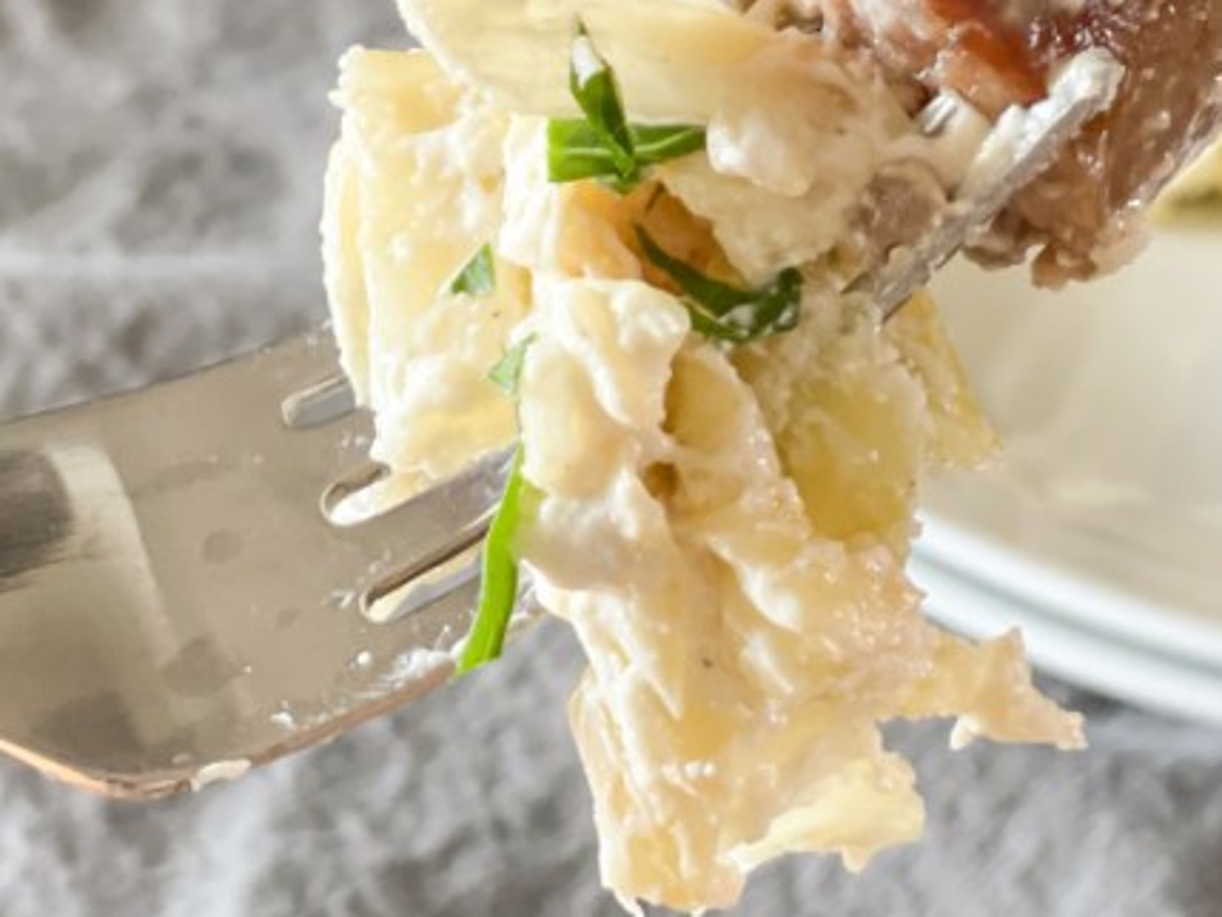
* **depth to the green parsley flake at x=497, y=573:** 18.6 centimetres
